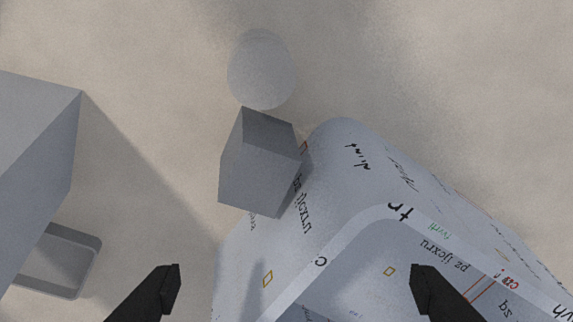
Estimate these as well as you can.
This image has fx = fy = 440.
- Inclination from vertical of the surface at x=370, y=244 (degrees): 90
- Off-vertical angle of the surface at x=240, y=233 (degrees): 0
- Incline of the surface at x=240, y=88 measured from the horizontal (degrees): 0
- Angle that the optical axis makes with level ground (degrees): 61
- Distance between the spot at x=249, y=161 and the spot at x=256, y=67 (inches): 1.6
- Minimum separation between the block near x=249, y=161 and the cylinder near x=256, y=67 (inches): 0.4
